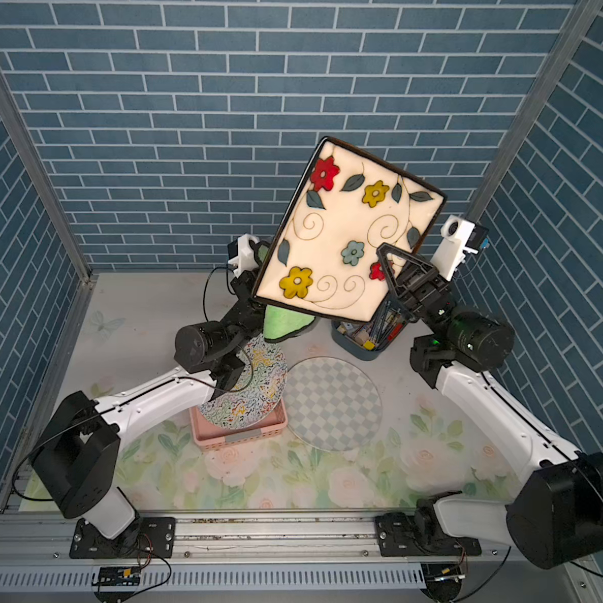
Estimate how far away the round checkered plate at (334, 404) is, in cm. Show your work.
Edges: (334, 356), (334, 452)
True span ≈ 24.9 cm
Span in the image = 452 - 356 = 96 px
Focal length ≈ 370 px
Distance = focal length · true span / span in the image = 370 · 24.9 / 96 = 96.0 cm
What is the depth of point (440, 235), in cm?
52.6
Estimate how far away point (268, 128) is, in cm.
90.6
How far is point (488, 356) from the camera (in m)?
0.50
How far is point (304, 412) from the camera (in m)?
0.92
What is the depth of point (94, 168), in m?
0.99
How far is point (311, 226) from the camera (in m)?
0.46
